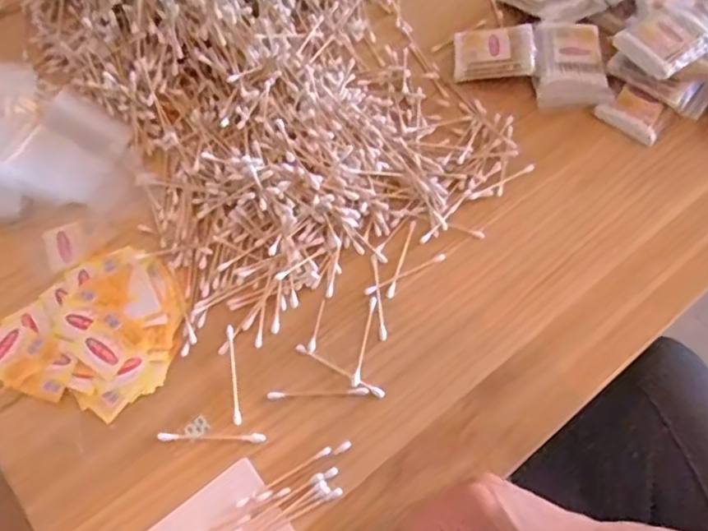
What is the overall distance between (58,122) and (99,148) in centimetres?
3.9

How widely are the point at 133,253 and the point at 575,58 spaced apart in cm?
44.7

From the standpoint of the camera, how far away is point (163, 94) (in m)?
0.556

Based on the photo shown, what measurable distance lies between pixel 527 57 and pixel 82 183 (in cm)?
42.8

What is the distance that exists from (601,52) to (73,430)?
0.579m

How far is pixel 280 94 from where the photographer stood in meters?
0.556

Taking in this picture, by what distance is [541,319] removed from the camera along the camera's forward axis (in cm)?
52.0

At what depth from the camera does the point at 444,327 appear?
0.502m

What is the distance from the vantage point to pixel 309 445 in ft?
1.456

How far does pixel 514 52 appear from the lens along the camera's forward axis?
59.7 cm

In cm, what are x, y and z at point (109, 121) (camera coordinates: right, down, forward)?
(-21.8, -12.9, 55.1)

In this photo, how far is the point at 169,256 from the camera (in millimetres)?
505

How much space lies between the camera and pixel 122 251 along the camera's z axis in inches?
19.92

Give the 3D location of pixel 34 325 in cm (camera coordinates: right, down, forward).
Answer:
(-24.6, 4.7, 47.6)

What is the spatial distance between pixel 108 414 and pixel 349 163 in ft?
0.891

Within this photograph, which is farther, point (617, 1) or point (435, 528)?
point (617, 1)

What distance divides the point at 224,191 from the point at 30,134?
17.9 cm

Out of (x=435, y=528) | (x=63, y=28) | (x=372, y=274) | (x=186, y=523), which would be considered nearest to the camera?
(x=435, y=528)

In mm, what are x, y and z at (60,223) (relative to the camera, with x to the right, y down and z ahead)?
(-247, -36, 519)

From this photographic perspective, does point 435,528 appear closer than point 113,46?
Yes

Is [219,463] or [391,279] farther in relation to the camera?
[391,279]

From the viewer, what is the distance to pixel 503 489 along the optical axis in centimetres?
34.7

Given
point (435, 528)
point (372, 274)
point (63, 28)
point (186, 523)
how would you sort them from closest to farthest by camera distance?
point (435, 528)
point (186, 523)
point (372, 274)
point (63, 28)
